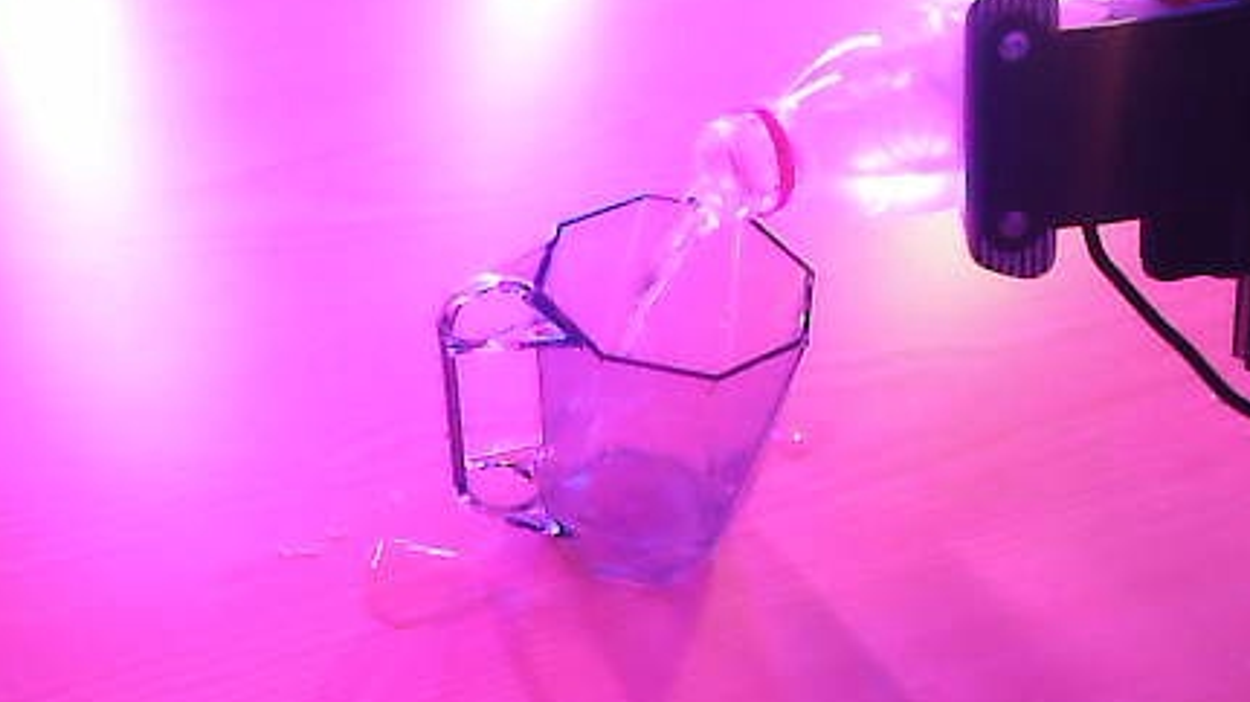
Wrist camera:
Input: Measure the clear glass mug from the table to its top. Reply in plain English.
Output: It's 10.4 centimeters tall.
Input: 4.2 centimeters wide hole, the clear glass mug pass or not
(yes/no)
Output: no
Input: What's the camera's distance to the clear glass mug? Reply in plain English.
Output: Depth: 36.2 centimeters.
